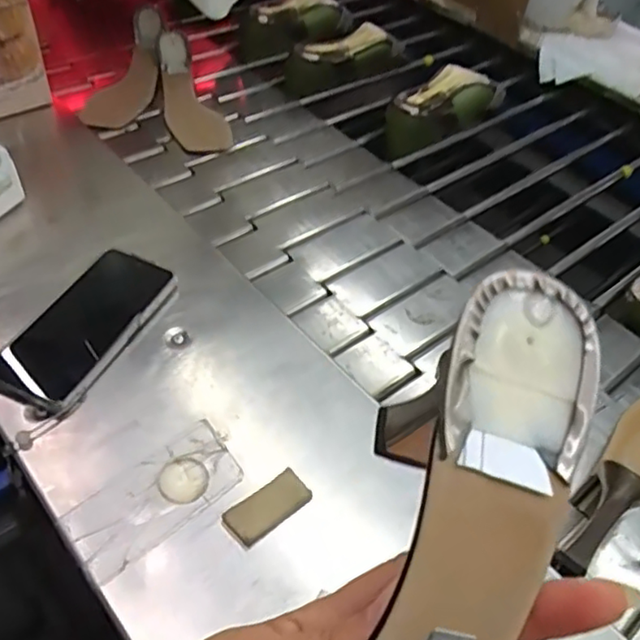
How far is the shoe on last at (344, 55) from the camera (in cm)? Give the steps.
Edge pixels: (286, 86), (403, 46)
True size ≈ 19.5 cm
Size in pixels = √((403 - 286)² + (86 - 46)²) = 124 px
Focal length ≈ 620 px
Depth = focal length · true size / size in pixels = 620 · 19.5 / 124 = 97.5 cm
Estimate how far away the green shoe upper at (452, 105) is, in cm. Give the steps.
Edge pixels: (387, 154), (499, 85)
True size ≈ 19.0 cm
Size in pixels = √((499 - 387)² + (154 - 85)²) = 132 px
Depth = focal length · true size / size in pixels = 620 · 19.0 / 132 = 89.2 cm
